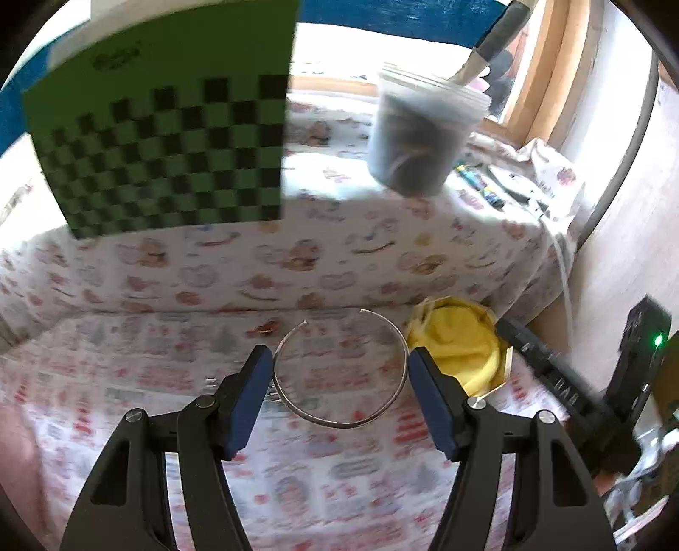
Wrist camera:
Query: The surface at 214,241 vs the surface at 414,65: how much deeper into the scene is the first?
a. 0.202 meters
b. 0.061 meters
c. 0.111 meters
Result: b
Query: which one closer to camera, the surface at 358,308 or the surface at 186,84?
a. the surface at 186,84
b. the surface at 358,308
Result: a
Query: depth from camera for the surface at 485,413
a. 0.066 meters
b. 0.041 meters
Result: a
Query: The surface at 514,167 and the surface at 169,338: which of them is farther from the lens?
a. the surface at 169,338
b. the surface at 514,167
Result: b
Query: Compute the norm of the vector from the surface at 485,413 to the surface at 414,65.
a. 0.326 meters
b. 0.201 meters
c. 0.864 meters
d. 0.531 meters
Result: b
